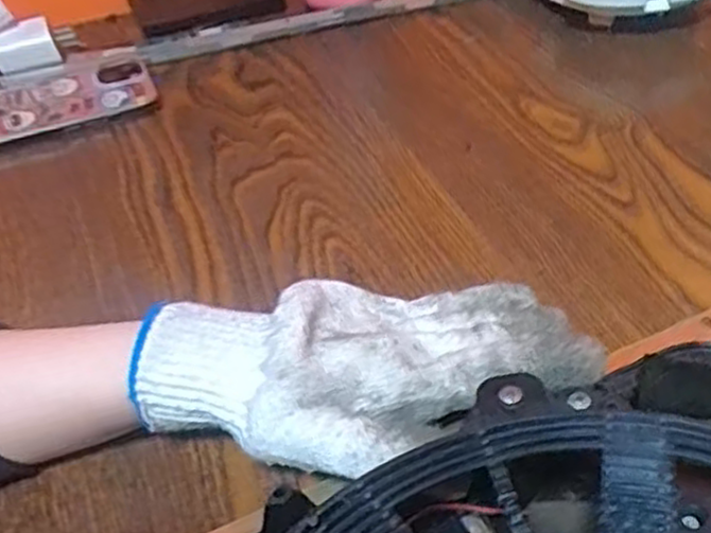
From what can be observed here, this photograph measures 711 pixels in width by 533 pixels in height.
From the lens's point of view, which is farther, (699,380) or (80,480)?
(80,480)

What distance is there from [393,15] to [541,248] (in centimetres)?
28.6

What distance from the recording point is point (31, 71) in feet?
2.05

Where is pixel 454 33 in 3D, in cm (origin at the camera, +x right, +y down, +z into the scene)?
(7.7, -17.5, 60.3)

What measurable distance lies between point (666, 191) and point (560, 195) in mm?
61

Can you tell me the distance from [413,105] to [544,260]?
0.17 m

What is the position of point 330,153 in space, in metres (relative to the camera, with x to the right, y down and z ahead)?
(-0.013, -0.073, 0.526)

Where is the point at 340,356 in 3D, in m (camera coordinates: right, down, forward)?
(-0.005, 0.036, 0.314)

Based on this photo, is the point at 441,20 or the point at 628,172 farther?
the point at 441,20

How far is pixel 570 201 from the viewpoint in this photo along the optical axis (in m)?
0.44

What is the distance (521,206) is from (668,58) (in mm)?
206

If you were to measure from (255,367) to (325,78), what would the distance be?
337mm

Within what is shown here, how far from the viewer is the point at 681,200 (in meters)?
0.42

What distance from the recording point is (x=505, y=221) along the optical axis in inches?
17.16

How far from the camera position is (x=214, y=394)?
31.8 cm

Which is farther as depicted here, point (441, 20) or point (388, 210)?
point (441, 20)

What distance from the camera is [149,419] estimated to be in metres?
0.33

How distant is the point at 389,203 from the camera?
475 millimetres

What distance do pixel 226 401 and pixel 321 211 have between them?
182 millimetres

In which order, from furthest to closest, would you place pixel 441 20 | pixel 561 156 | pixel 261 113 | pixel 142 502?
pixel 441 20, pixel 261 113, pixel 561 156, pixel 142 502

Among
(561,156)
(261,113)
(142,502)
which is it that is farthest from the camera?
(261,113)

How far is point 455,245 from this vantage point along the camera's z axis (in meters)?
0.43

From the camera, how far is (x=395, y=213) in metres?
0.47
